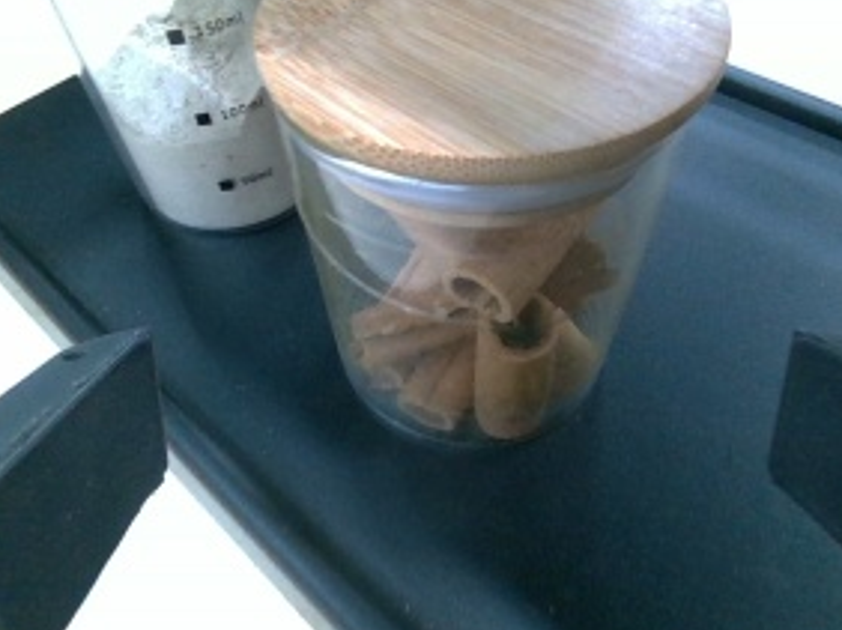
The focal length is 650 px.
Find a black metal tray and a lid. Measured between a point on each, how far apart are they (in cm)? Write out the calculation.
Black metal tray: at (601, 544), depth ≈ 13.1 cm
Lid: at (476, 67), depth ≈ 8.5 cm
Offset across the image ≈ 8.5 cm
Depth offset = 13.1 - 8.5 = 4.6 cm
Distance = sqrt(offset across the image^2 + depth offset^2) = sqrt(8.5^2 + 4.6^2) = 9.7 cm
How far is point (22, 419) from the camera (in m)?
0.067
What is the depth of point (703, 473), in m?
0.139
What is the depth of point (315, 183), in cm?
9.4
